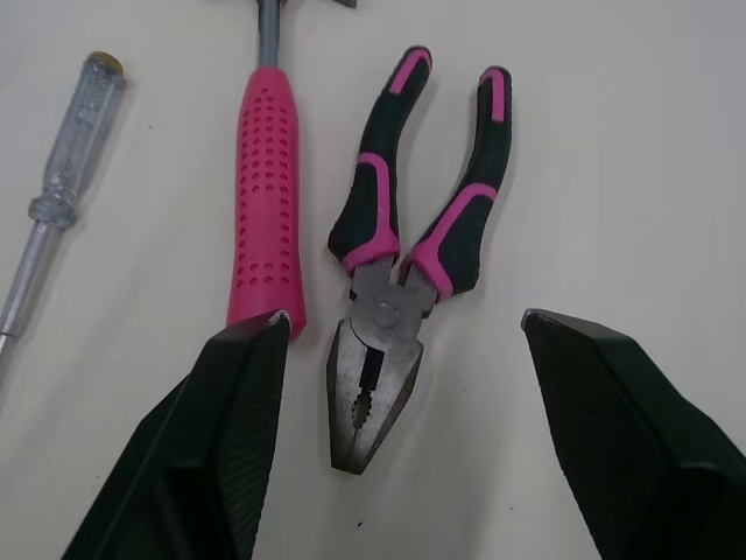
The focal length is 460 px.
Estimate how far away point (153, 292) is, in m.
0.144
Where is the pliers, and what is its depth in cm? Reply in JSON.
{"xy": [385, 306], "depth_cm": 13.2}
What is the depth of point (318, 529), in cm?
12.2
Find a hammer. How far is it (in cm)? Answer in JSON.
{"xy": [267, 197], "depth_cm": 14.3}
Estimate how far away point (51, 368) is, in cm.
13.3
